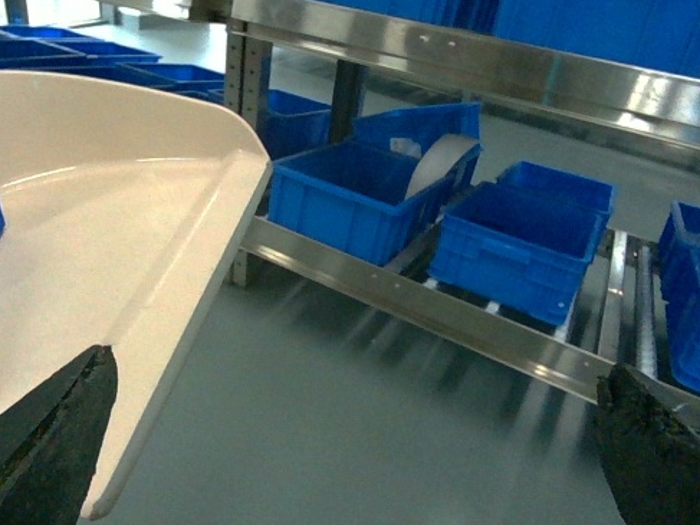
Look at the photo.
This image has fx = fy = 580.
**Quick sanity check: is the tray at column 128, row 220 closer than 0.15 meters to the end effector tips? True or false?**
false

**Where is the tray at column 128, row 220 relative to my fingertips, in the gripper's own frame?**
left by 0.094 meters, down by 0.076 meters and forward by 0.174 meters

